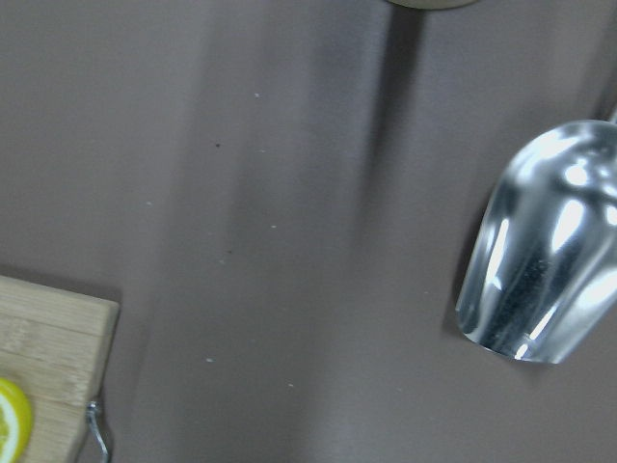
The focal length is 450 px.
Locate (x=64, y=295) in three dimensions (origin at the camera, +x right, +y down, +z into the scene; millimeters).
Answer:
(-156, 42, 282)

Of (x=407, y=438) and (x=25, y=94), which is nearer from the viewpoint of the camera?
(x=407, y=438)

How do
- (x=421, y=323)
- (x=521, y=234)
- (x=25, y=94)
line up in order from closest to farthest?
(x=521, y=234), (x=421, y=323), (x=25, y=94)

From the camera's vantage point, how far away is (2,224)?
304 millimetres

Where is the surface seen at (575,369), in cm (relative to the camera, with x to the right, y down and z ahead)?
(17.0, 9.0, 28.5)

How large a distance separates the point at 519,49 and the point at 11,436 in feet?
1.323

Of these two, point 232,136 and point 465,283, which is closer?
point 465,283

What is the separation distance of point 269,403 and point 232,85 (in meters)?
0.215

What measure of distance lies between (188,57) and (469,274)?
0.779 ft

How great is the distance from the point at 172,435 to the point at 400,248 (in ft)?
0.631

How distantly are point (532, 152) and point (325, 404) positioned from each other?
0.201 meters

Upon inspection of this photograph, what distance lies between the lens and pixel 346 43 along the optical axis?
0.308 m

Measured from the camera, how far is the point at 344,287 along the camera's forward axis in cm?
29.4

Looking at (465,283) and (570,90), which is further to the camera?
(570,90)

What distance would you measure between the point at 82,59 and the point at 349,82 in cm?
18.8

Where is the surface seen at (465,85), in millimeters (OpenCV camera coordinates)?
(106, -99, 303)

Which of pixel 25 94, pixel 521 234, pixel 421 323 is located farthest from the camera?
pixel 25 94

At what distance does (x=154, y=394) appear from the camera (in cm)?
29.1

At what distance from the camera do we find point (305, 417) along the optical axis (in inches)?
11.32

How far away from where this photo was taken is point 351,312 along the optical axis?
0.292 meters

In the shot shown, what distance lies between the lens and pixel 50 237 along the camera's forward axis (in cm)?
30.2

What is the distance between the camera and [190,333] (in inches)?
11.58

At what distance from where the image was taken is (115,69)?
1.021 ft
